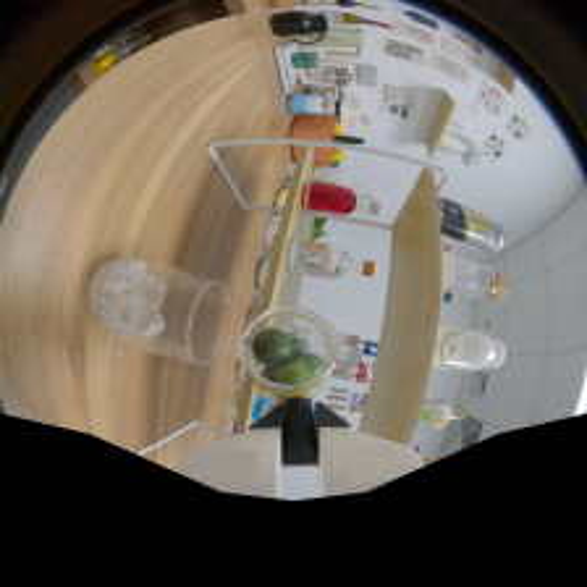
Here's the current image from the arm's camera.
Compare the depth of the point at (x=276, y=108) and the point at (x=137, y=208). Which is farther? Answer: the point at (x=276, y=108)
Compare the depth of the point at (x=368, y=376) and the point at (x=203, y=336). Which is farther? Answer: the point at (x=368, y=376)
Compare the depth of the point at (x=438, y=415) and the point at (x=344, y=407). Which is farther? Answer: the point at (x=344, y=407)
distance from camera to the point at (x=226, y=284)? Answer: roughly 470 mm
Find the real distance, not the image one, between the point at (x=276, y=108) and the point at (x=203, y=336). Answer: roughly 626 mm
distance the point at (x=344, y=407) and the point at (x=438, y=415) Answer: roughly 1913 mm
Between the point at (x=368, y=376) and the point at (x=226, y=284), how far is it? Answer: roughly 1765 mm
